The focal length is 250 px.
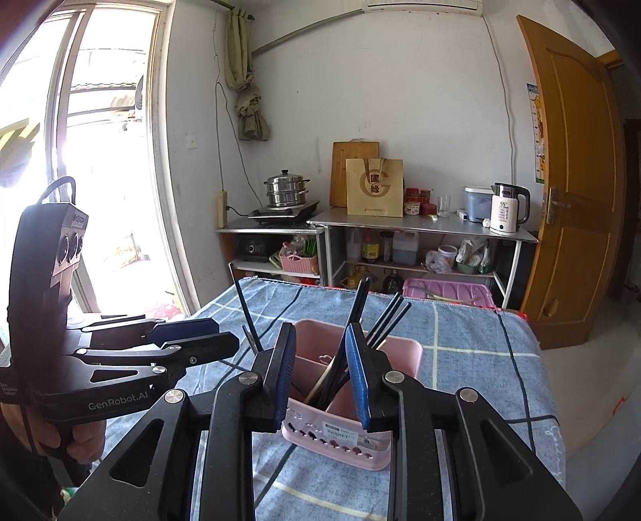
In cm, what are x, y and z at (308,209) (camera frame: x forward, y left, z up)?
(143.7, 6.2, 35.3)

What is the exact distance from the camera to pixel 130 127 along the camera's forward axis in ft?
6.142

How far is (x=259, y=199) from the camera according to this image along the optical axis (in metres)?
1.806

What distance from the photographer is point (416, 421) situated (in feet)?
0.187

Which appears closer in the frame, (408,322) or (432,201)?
(408,322)

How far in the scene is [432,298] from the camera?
1.214 metres

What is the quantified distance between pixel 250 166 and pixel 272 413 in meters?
1.867

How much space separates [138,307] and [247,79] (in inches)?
86.89

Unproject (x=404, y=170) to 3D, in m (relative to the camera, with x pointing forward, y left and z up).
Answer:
(1.386, -0.533, 0.615)

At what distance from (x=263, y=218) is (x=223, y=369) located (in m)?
1.091

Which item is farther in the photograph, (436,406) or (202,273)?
(202,273)

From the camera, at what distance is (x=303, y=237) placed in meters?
1.408

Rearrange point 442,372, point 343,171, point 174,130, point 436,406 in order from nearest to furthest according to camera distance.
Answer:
point 436,406 → point 442,372 → point 174,130 → point 343,171

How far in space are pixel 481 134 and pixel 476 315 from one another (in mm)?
1290

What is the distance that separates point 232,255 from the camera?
163.0 cm

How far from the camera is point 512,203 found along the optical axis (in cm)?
83.4

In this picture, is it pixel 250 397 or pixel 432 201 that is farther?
pixel 432 201

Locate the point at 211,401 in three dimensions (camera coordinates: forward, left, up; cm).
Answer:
(6.9, 3.6, -4.4)

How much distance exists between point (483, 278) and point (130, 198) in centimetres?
434.4

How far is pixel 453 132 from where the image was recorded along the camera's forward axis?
3.825 ft

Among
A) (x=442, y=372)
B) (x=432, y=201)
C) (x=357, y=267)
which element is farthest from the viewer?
(x=357, y=267)

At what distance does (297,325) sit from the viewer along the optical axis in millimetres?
287

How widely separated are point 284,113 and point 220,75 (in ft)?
1.838
